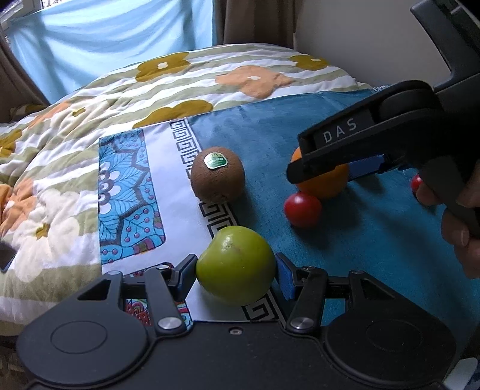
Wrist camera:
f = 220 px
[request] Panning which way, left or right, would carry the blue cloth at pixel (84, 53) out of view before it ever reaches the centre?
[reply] right
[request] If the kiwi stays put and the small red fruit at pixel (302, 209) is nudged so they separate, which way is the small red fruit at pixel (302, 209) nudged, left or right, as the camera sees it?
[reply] right
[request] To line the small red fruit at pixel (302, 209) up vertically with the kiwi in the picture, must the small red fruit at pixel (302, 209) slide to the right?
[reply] no
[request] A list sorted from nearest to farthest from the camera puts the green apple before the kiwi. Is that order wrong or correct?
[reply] correct
